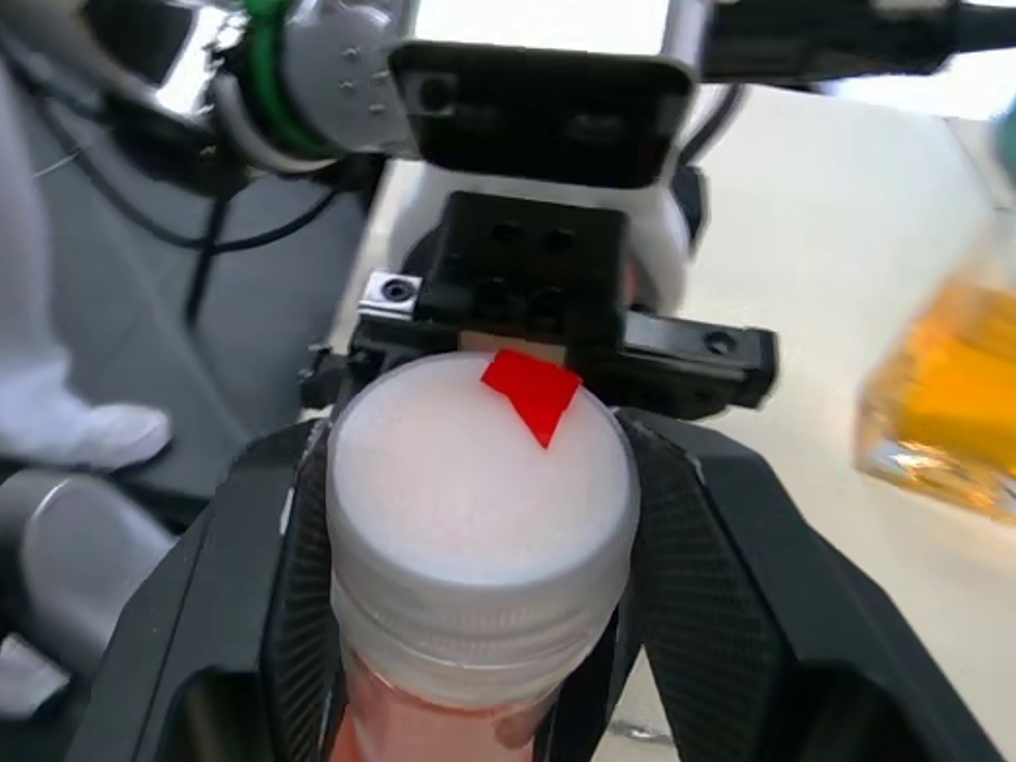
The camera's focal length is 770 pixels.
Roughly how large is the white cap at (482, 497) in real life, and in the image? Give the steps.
Actual size ≈ 4.4 cm
Edges: (482, 355), (482, 706)
Apparent size = 706 - 355 = 351 px
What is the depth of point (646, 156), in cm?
11.7
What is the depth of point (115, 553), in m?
0.432
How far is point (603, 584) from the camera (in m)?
0.084
